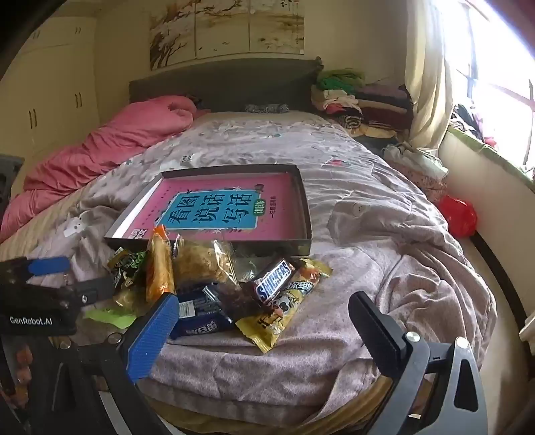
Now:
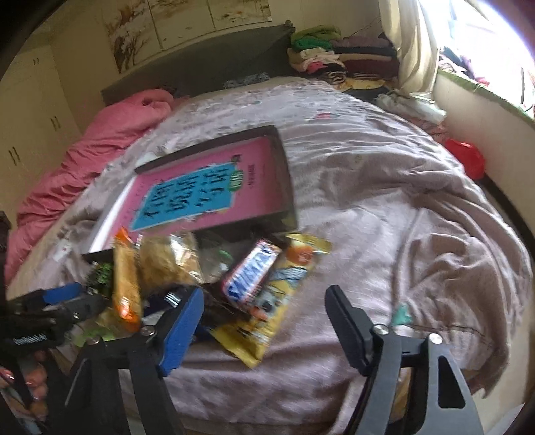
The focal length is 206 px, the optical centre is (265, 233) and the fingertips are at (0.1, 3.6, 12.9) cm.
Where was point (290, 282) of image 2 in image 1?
[302, 291]
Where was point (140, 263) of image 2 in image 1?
[176, 258]
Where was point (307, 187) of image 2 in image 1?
[318, 225]
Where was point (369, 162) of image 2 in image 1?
[370, 213]
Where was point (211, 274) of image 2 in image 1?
[242, 277]
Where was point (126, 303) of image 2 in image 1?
[165, 288]
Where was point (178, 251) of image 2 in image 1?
[218, 254]
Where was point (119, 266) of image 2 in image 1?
[158, 256]
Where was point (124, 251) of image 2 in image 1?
[162, 244]
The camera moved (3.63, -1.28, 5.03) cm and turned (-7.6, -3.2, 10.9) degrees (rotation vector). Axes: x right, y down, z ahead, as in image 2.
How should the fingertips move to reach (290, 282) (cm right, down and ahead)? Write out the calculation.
Same point in image 1: (302, 291)
Lens distortion: small
With the camera's turn undone = (302, 291) rotated by (7.6, 3.2, -10.9) degrees = (321, 254)
Parallax in x = 321 - 290 = 31 px
Pixels from centre = 321 - 265 = 56 px
Depth = (focal length * move right - pixels from centre * move ahead) / parallax = (206 * 3.63 - 56 * 5.03) / 31 = (747.78 - 281.68) / 31 = 466.1 / 31 = 15.0 cm
Right of the camera = (x - centre x) * depth / focal length = (290 - 265) * 15.0 / 206 = 1.8 cm
Down from the camera = (y - centre y) * depth / focal length = (282 - 233) * 15.0 / 206 = 3.6 cm
From the fingertips = (right, down, depth) - fingertips = (1.8, 3.6, 15.0) - (0.1, 3.6, 12.9) = (1.7, 0.0, 2.1) cm
If I closed now, would that point be between the fingertips? no
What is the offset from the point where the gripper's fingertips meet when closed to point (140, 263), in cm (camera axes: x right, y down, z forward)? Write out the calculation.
Same point in image 1: (176, 258)
Lens distortion: too large to triangulate
Estimated depth ≈ 15.8 cm
Right of the camera ≈ -11.1 cm
Down from the camera ≈ 2.7 cm
From the fingertips = (right, down, depth) - fingertips = (-11.1, 2.7, 15.8) - (0.1, 3.6, 12.9) = (-11.2, -0.9, 2.9) cm
If I closed now, would that point be between the fingertips? no
